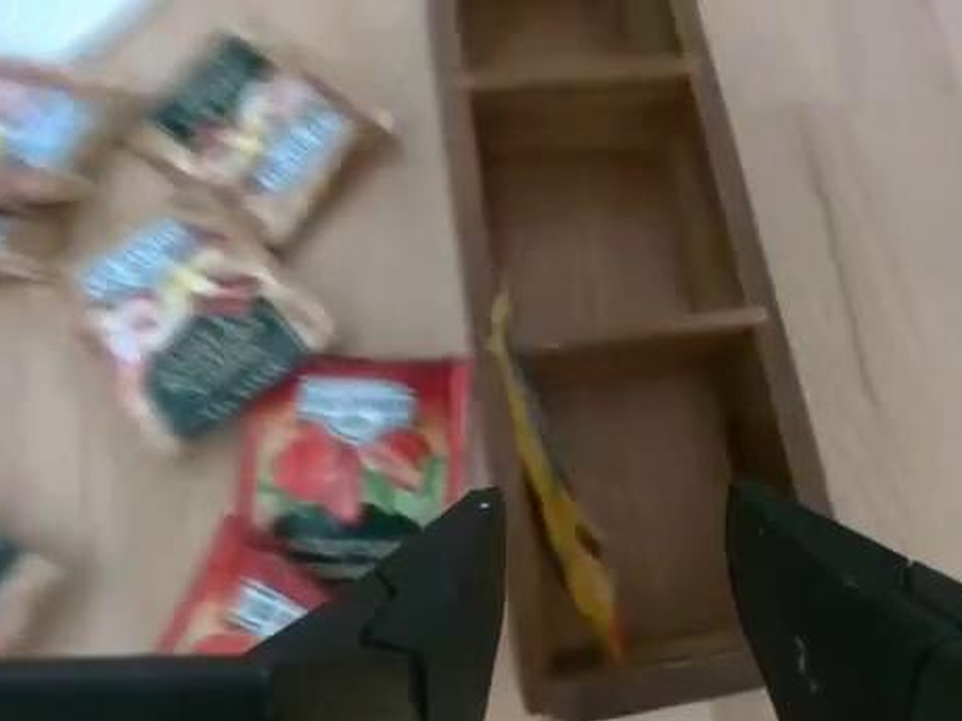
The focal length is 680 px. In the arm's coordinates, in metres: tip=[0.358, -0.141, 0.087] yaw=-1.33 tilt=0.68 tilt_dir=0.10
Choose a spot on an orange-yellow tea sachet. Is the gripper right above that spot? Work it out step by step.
Orange-yellow tea sachet: at (557, 508)
Spot straight below the gripper: (574, 531)
Error right in the picture ≈ -0.003 m
Error up in the picture ≈ 0.006 m
Picture right, in the arm's axes = (cos(yaw), sin(yaw)) = (cos(-1.33), sin(-1.33)) = (0.238, -0.971)
Picture up, in the arm's axes = (-sin(yaw), cos(yaw)) = (0.971, 0.238)
Move = error right × picture right + error up × picture up = -0.003 × (0.238, -0.971) + 0.006 × (0.971, 0.238) = (0.005, 0.004) m
Goal = tip + move = (0.358, -0.141) + (0.005, 0.004) = (0.363, -0.137) m
Distance to move = √(0.005² + 0.004²) = 0.006 m
Lined up (within 0.02 m)? 0.006 < 0.02, so yes
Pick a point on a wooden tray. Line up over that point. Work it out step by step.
Wooden tray: at (712, 333)
Spot straight below the gripper: (574, 531)
Error right in the picture ≈ 0.038 m
Error up in the picture ≈ 0.051 m
Picture right, in the arm's axes = (cos(yaw), sin(yaw)) = (cos(-1.33), sin(-1.33)) = (0.238, -0.971)
Picture up, in the arm's axes = (-sin(yaw), cos(yaw)) = (0.971, 0.238)
Move = error right × picture right + error up × picture up = 0.038 × (0.238, -0.971) + 0.051 × (0.971, 0.238) = (0.059, -0.025) m
Goal = tip + move = (0.358, -0.141) + (0.059, -0.025) = (0.417, -0.166) m
Distance to move = √(0.059² + (-0.025)²) = 0.064 m
Lined up already (within 0.02 m)? 0.064 ≥ 0.02, so no
